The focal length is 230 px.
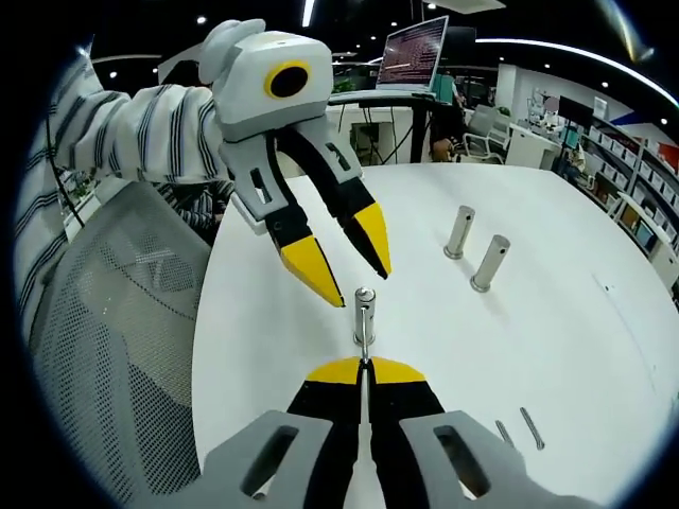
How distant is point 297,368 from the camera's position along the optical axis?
0.17 meters

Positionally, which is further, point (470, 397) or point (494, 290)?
point (494, 290)

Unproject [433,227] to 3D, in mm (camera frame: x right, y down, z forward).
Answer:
(115, -45, 303)

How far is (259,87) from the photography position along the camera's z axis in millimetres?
87

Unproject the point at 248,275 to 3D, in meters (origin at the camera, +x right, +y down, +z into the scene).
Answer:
(-0.122, 0.019, 0.243)

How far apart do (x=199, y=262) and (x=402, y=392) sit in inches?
11.91

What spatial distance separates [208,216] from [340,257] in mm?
718

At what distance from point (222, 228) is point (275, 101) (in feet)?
0.90

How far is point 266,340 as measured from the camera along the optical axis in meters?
0.18

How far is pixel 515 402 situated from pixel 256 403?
0.711ft

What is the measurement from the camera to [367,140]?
7.166 feet

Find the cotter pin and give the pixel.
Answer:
(364, 340)

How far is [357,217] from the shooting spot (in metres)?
0.14

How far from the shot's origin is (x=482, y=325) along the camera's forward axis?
18.7cm

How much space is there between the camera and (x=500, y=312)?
0.20 m

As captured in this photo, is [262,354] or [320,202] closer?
[262,354]

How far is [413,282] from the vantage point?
230 millimetres

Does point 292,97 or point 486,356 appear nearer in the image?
point 292,97
